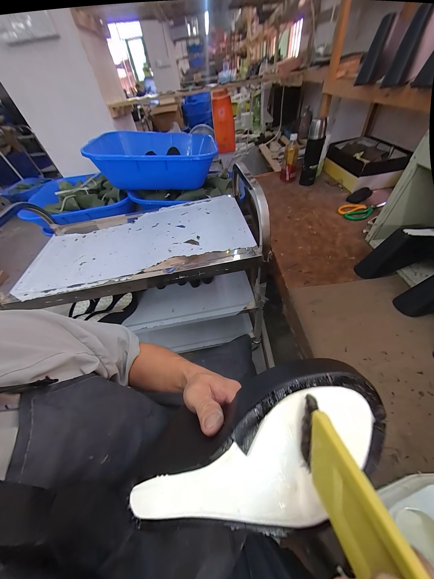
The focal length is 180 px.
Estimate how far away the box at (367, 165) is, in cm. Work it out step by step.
Opposite edges: (323, 165), (407, 165)
Physical size ≈ 38.5 cm
Size in pixels = 407 − 323 = 84 px
Depth = focal length × physical size ÷ size in pixels = 180 × 38.5 ÷ 84 = 82.5 cm
